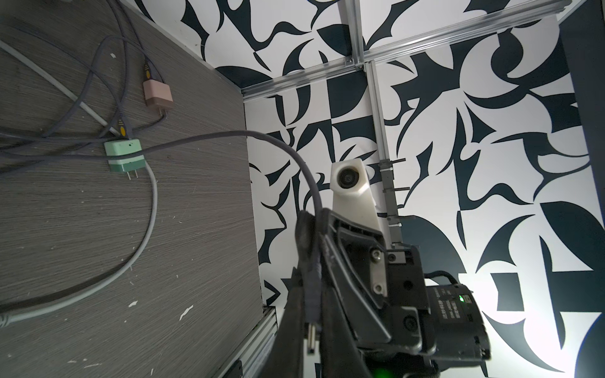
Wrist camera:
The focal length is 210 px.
Q1. Is the separation between the green charger located at 129,166 and the tool tip below 20 cm? Answer yes or no.
A1. No

